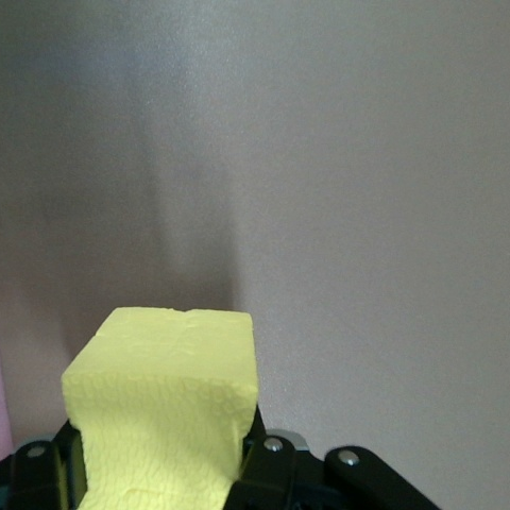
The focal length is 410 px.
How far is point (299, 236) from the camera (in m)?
0.20
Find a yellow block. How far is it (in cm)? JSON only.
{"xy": [159, 390], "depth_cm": 11.8}
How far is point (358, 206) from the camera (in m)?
0.20
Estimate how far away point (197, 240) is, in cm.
19.5
